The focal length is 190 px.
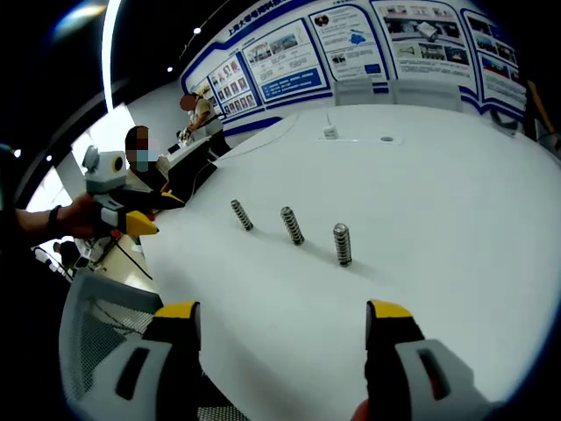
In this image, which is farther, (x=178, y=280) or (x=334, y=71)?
(x=334, y=71)

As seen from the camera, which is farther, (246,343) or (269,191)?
(269,191)

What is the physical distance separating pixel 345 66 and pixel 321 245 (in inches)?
88.15

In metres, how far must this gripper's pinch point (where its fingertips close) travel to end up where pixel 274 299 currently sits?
0.081

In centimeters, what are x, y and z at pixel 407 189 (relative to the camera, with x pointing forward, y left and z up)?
(25.5, -20.5, 4.7)

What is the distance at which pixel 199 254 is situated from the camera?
1.006 feet

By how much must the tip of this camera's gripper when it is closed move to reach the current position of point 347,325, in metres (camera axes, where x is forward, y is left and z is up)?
(0.022, -0.057, -0.043)

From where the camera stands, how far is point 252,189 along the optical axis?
0.423m

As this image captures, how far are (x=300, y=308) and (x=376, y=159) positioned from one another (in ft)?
1.108

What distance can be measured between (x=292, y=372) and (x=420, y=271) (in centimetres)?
16.8

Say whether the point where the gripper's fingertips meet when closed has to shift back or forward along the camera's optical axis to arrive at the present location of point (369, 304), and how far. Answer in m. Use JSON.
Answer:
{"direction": "back", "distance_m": 0.022}

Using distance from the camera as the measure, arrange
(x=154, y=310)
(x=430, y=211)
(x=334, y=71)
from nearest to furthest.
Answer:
(x=430, y=211) → (x=154, y=310) → (x=334, y=71)

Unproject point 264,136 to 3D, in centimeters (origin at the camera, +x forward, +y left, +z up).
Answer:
(81.3, 9.4, 38.3)

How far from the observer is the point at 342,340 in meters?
0.138

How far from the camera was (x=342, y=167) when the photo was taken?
0.369 m

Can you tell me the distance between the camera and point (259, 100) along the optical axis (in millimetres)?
2540

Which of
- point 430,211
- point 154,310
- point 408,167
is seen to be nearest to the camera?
point 430,211

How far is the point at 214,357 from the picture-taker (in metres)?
0.155

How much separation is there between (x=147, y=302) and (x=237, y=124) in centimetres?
364.3

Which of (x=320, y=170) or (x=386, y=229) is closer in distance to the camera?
(x=386, y=229)

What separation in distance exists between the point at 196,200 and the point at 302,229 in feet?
1.242

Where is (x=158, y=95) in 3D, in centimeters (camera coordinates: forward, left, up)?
(295.5, 306.7, 297.5)

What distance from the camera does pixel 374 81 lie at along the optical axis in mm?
1425

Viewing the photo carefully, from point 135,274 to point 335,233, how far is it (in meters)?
2.533

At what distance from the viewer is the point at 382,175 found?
0.992 feet

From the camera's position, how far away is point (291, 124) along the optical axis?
2.729 feet

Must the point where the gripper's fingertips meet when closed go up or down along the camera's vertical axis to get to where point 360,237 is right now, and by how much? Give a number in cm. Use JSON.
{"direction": "up", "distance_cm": 3.6}
